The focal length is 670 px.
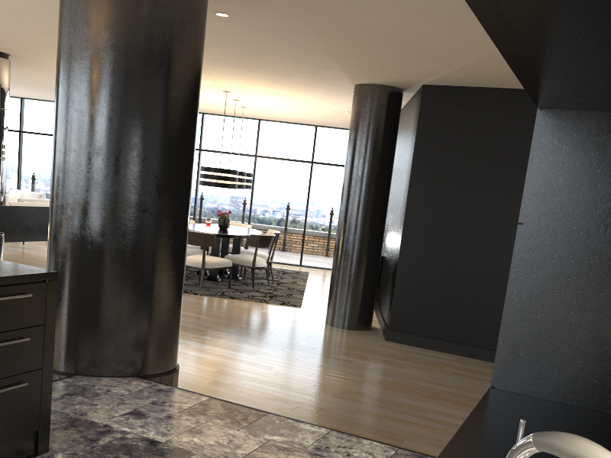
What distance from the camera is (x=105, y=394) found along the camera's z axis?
12.8 ft

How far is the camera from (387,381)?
18.7 ft

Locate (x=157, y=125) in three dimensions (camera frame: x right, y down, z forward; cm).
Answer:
(-91, -63, 422)

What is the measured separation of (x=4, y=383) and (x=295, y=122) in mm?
10837

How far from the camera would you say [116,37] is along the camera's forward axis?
4092mm

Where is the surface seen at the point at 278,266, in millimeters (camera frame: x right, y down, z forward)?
(-525, 719, 13048)

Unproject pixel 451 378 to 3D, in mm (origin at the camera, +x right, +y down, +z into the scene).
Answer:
(1330, 1360, 6031)

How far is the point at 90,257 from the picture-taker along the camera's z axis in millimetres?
4160

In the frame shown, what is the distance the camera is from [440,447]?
426 centimetres

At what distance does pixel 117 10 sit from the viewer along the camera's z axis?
408 cm

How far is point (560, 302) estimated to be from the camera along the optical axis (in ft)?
6.27

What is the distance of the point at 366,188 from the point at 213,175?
269cm

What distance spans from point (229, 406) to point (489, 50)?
3.36m

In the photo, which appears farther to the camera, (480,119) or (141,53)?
(480,119)

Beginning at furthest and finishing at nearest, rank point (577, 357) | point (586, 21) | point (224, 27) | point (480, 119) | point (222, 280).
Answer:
point (222, 280) → point (480, 119) → point (224, 27) → point (577, 357) → point (586, 21)

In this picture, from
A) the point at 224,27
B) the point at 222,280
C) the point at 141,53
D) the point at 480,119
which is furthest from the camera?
the point at 222,280

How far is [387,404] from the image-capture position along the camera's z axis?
198 inches

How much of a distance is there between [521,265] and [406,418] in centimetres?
308

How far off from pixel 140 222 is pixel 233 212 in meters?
9.20

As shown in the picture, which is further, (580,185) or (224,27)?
(224,27)

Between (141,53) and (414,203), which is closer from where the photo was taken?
(141,53)

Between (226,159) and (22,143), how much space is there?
4784mm

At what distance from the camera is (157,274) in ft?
14.2
